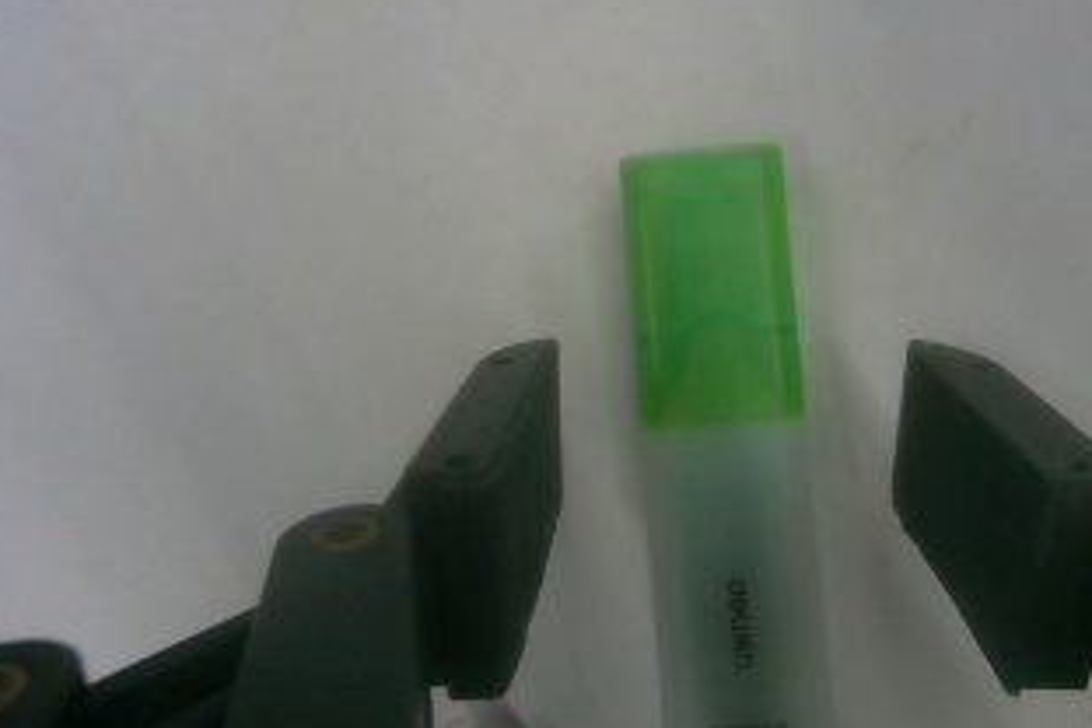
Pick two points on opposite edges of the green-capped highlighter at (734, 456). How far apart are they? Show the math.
Real size ≈ 2.3 cm
Endpoints: (642, 464), (803, 451)
Size in the image = √((803 − 642)² + (464 − 451)²) = 162 px
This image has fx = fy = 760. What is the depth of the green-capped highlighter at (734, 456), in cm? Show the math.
Distance from the camera = focal length × real size / size in the image = 760 × 2.3 / 162 = 10.8 cm
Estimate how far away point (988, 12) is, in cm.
12.4
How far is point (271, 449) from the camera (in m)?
0.125
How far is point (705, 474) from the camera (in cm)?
10.7
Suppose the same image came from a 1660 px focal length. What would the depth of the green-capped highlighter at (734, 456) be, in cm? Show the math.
Distance from the camera = focal length × real size / size in the image = 1660 × 2.3 / 162 = 23.6 cm
